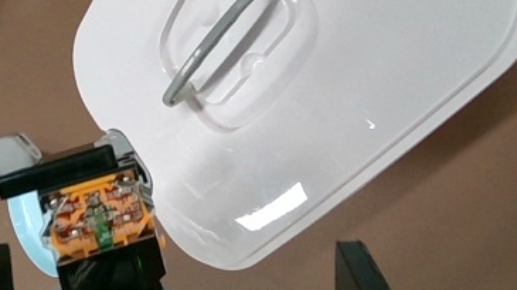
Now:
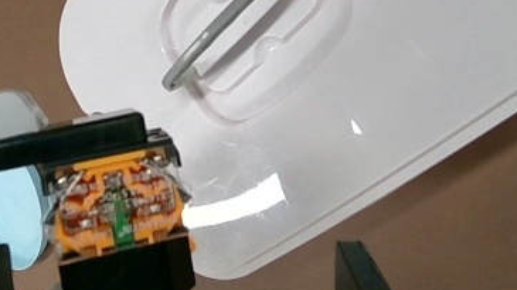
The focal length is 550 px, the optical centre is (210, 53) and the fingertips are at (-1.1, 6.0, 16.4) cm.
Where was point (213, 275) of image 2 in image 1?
[223, 266]
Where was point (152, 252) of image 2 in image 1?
[126, 251]
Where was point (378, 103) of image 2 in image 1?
[348, 106]
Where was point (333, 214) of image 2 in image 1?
[320, 206]
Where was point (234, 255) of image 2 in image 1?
[240, 248]
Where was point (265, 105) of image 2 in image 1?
[255, 113]
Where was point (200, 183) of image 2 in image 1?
[206, 185]
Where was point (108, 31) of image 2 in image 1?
[115, 56]
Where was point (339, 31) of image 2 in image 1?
[309, 45]
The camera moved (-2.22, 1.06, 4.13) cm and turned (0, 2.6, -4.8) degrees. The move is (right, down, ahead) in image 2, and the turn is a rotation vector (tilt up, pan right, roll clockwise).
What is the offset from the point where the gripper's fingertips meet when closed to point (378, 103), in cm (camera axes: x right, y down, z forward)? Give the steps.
Match in image 1: (348, 106)
Lens distortion: small
Without the rotation = (348, 106) rotated by (0, -2.6, 4.8) degrees = (317, 116)
Shift in x = 317 - 378 = -61 px
Pixels from centre = 317 - 210 = 107 px
Depth = (focal length × move right - pixels from centre × move ahead) / shift = (550 × (-2.22) - 107 × 4.13) / (-61) = (-1221 - 441.91) / (-61) = -1662.91 / (-61) = 27.3 cm
Right of the camera = (x - centre x) × depth / focal length = (378 - 210) × 27.3 / 550 = 8.3 cm
Down from the camera = (y - centre y) × depth / focal length = (103 - 53) × 27.3 / 550 = 2.5 cm
From the fingertips = (right, down, depth) - fingertips = (8.3, 2.5, 27.3) - (-1.1, 6.0, 16.4) = (9.4, -3.5, 10.9) cm
Between the fingers? no
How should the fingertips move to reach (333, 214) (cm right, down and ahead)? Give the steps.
Match in image 1: (320, 206)
Lens distortion: small
Without the rotation = (320, 206) rotated by (0, -2.6, 4.8) degrees = (281, 212)
Shift in x = 281 - 333 = -52 px
Pixels from centre = 281 - 210 = 71 px
Depth = (focal length × move right - pixels from centre × move ahead) / shift = (550 × (-2.22) - 71 × 4.13) / (-52) = (-1221 - 293.23) / (-52) = -1514.23 / (-52) = 29.1 cm
Right of the camera = (x - centre x) × depth / focal length = (333 - 210) × 29.1 / 550 = 6.5 cm
Down from the camera = (y - centre y) × depth / focal length = (214 - 53) × 29.1 / 550 = 8.5 cm
From the fingertips = (right, down, depth) - fingertips = (6.5, 8.5, 29.1) - (-1.1, 6.0, 16.4) = (7.6, 2.5, 12.7) cm
Between the fingers? no
